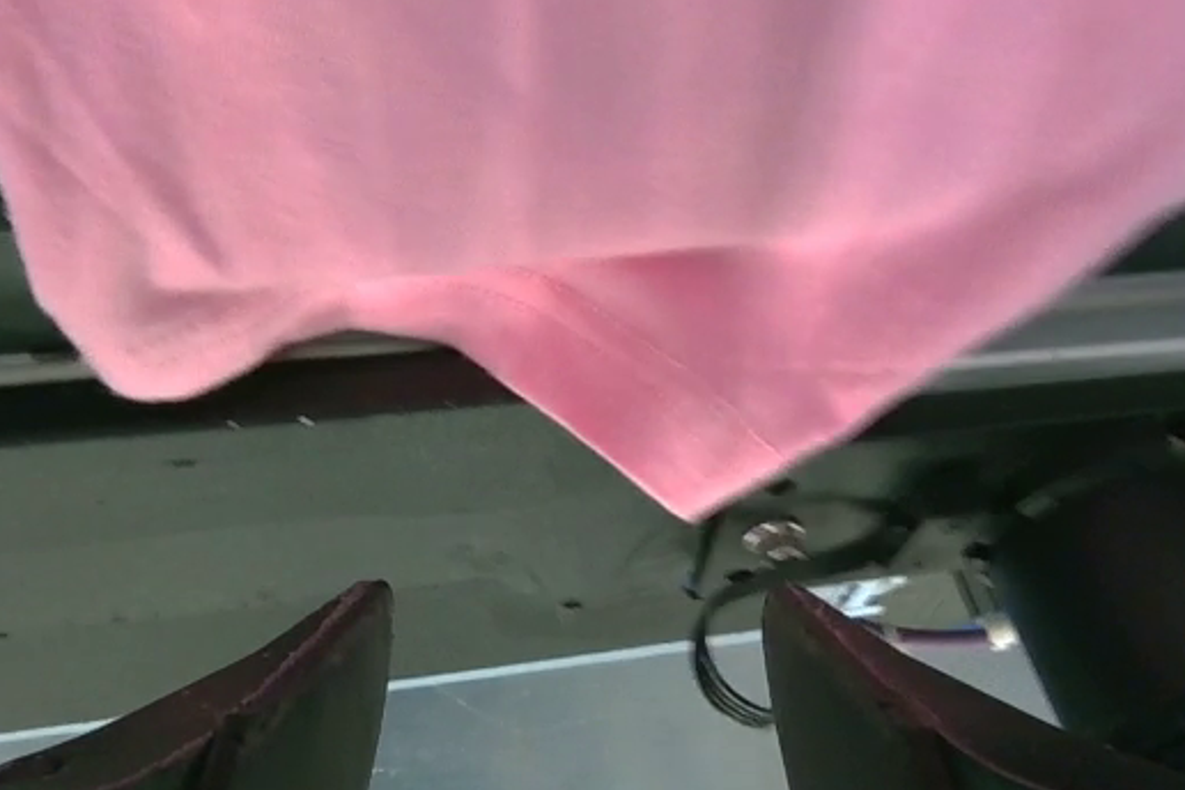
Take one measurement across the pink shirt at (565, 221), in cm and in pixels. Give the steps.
True size ≈ 17.0 cm
Edge pixels: (12, 221), (1149, 221)
Size in pixels = 1149 - 12 = 1137 px
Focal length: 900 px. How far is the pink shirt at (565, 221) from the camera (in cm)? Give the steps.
Depth = focal length × true size / size in pixels = 900 × 17.0 / 1137 = 13.5 cm
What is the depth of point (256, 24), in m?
0.100
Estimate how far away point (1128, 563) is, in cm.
18.9
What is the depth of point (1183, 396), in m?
0.198
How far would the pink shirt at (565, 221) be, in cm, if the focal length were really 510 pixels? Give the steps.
Depth = focal length × true size / size in pixels = 510 × 17.0 / 1137 = 7.6 cm
